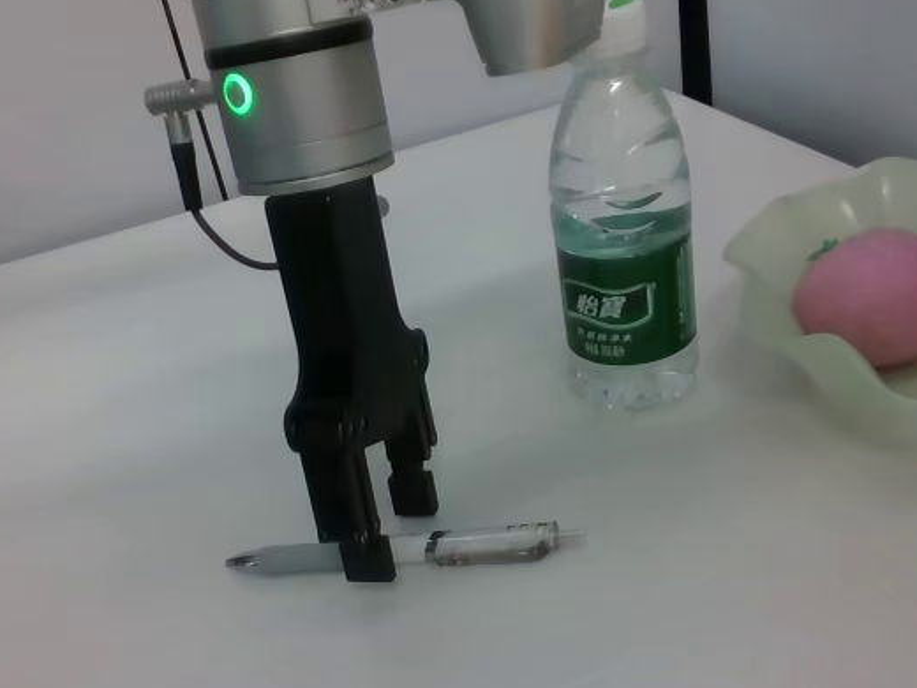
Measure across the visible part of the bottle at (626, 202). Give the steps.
Real span: about 5.6 cm
Endpoints: (553, 206), (689, 199)
Span in the image = sqrt((689 - 553)^2 + (206 - 199)^2) = 136 px
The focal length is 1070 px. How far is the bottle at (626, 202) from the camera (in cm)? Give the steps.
Depth = focal length * real span / span in the image = 1070 * 5.6 / 136 = 44.1 cm
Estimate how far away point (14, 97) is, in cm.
77.0
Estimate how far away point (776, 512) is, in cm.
42.2
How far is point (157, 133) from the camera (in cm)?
82.3
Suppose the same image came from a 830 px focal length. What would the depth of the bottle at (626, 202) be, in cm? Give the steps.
Depth = focal length * real span / span in the image = 830 * 5.6 / 136 = 34.2 cm
